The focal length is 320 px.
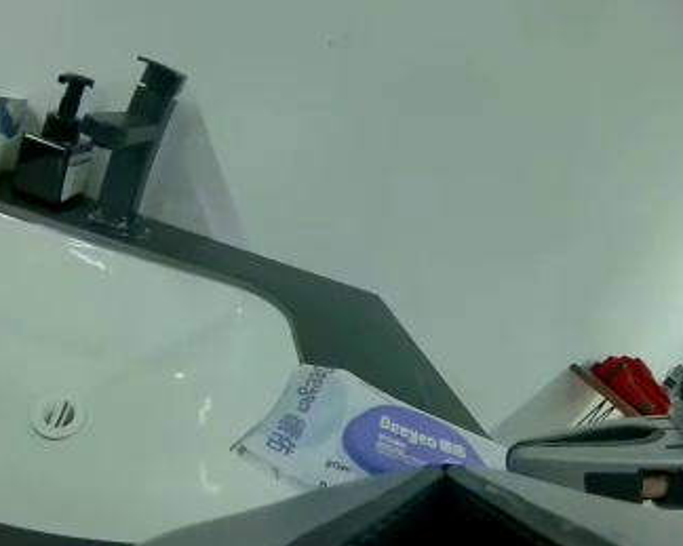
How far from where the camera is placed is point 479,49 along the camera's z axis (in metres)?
0.427

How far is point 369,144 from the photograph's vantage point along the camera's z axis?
458 millimetres

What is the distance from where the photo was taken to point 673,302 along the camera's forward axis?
1068 millimetres

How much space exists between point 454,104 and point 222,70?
0.331 metres

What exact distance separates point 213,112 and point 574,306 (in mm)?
987

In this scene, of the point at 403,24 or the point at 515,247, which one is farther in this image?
the point at 515,247

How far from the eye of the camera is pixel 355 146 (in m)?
0.454

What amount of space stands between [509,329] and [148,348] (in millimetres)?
756

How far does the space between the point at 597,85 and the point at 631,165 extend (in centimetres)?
28.5

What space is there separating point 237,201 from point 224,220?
3.1cm

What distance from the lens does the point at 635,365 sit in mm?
850

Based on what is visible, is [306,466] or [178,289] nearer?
[306,466]

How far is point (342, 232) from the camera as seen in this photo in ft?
1.660

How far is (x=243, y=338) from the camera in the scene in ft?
1.133

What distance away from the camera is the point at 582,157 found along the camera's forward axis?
564 mm

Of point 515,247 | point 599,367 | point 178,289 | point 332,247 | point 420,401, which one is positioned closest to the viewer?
point 420,401

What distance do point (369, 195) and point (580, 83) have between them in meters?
0.503

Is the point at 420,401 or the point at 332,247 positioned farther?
the point at 332,247

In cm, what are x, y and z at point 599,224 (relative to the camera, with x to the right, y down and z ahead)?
(67.3, -15.4, 66.9)

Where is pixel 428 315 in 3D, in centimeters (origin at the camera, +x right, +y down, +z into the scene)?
(17.6, 8.5, 62.9)

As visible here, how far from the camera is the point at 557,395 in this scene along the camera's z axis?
3.307ft

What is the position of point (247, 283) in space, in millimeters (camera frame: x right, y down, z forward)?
(-114, 12, 396)

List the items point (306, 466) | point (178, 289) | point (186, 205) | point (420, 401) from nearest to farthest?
point (306, 466), point (420, 401), point (178, 289), point (186, 205)
